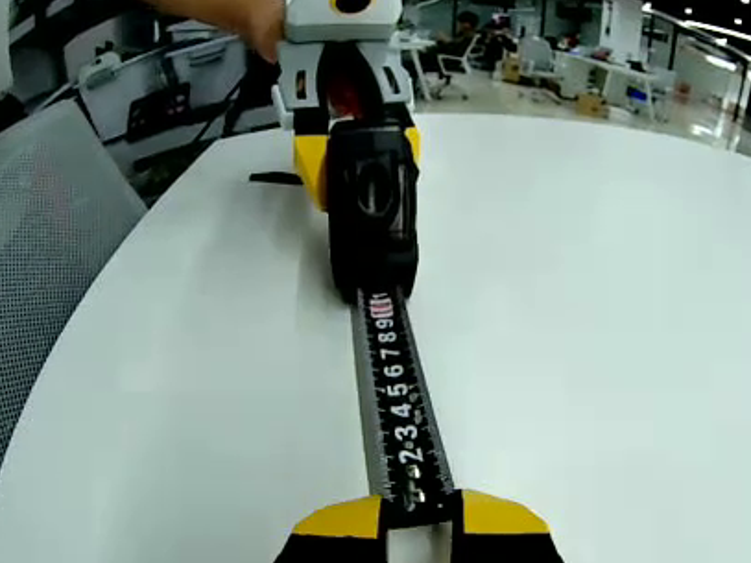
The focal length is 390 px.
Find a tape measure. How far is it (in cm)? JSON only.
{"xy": [410, 477], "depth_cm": 11.6}
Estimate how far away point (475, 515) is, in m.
0.087
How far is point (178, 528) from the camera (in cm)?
10.6
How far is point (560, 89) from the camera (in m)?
4.201
